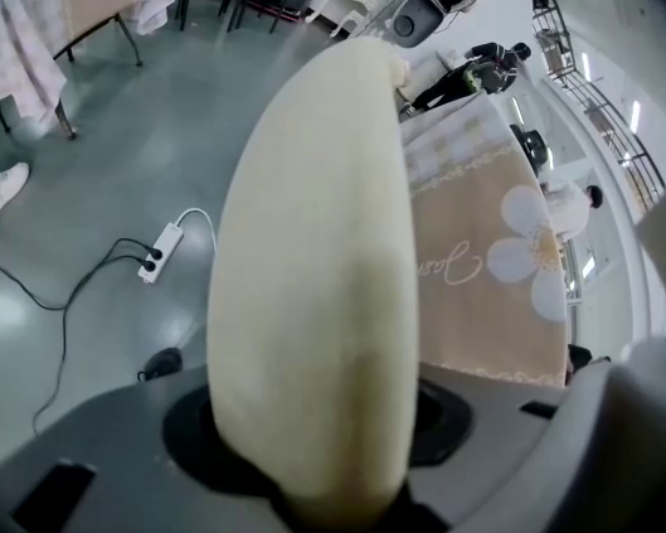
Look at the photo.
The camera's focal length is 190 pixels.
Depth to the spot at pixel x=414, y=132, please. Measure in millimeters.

Roughly 354 mm from the viewpoint.

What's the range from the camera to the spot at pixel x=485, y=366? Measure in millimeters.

I'd estimate 194 mm.

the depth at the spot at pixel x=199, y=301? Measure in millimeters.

The spot at pixel x=199, y=301 sits about 511 mm away.

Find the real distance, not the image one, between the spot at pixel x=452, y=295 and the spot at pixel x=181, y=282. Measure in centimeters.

The distance is about 68.3 cm.

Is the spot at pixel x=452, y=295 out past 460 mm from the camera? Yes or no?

No

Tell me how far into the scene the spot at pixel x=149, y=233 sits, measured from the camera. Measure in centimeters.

44.5 cm or so.

